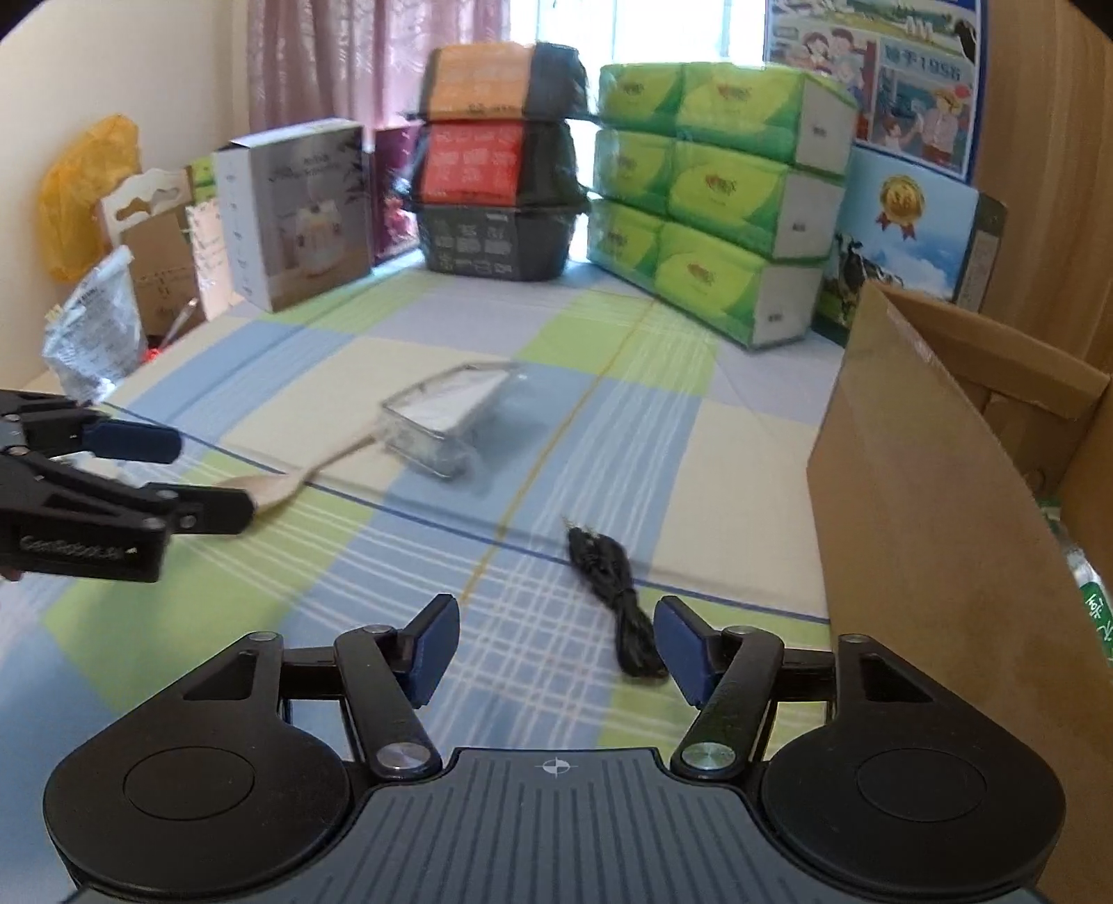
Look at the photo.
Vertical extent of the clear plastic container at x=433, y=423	1.6 inches.
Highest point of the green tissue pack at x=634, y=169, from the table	6.3 inches.
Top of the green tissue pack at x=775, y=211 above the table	6.2 inches.
